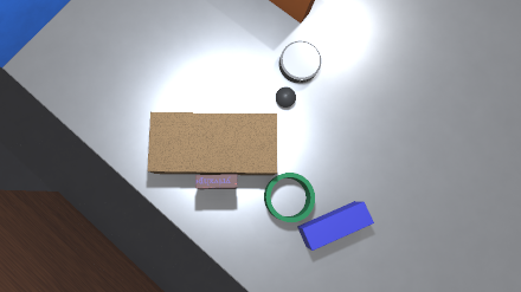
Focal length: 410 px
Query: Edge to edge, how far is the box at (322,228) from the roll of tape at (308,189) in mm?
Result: 13 millimetres
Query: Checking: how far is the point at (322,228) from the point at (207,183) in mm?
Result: 232 millimetres
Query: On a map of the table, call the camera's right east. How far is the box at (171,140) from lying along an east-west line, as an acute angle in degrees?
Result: 0 deg
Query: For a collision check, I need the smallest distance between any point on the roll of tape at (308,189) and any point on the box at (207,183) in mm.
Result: 57 millimetres
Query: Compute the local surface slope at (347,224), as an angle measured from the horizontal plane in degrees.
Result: 0 deg
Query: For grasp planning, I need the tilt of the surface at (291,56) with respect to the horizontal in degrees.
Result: 0 deg
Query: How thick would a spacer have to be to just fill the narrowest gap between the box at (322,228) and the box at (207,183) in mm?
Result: 141 millimetres
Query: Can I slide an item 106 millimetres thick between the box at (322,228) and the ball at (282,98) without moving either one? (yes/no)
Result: yes
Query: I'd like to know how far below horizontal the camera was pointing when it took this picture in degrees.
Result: 82 deg
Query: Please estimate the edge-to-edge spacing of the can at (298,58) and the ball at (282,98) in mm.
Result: 20 millimetres
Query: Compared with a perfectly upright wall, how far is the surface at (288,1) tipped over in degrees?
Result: 0 deg
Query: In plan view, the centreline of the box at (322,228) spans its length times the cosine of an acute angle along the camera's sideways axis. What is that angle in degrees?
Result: 24 deg
